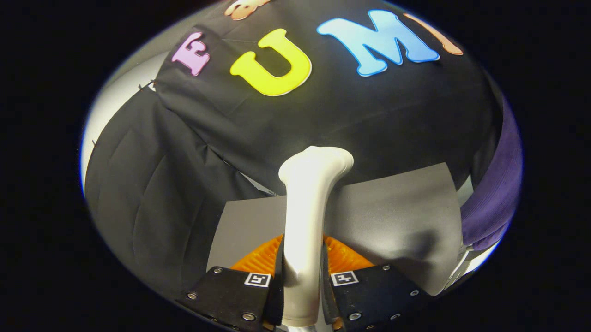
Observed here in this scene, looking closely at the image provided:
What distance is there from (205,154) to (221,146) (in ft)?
0.364

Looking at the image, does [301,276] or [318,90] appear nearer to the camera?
[301,276]

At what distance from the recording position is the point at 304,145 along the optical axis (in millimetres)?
664

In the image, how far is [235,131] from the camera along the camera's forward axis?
655 millimetres

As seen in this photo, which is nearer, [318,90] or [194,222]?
[318,90]

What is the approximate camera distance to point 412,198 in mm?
147

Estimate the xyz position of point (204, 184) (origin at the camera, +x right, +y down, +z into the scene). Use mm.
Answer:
(-516, 78, 706)

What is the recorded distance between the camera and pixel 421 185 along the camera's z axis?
14.7 centimetres

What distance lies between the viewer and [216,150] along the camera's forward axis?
733 mm

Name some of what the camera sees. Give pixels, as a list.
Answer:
- purple fabric garment (497, 193)

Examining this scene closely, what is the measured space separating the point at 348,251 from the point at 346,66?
0.546 meters

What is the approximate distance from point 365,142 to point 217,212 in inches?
33.64

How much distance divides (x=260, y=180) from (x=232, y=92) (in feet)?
1.823

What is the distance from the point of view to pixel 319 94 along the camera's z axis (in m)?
0.477

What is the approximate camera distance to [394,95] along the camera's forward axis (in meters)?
0.375

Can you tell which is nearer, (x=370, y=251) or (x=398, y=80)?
(x=370, y=251)

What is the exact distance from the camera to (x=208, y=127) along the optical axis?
63.2 cm

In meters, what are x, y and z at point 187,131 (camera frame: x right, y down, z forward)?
(-0.605, -0.251, 0.625)
